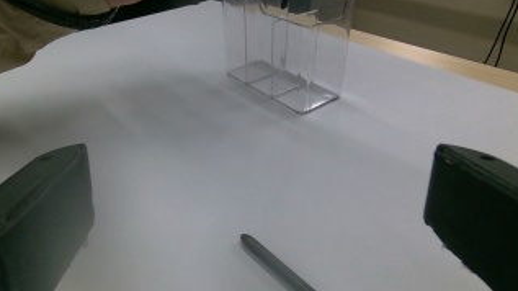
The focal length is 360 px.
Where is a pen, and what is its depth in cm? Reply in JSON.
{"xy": [296, 288], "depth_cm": 18.8}
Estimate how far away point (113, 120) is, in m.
0.346
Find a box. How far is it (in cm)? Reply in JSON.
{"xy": [288, 40], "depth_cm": 31.0}
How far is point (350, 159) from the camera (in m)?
0.277
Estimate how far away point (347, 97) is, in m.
0.359
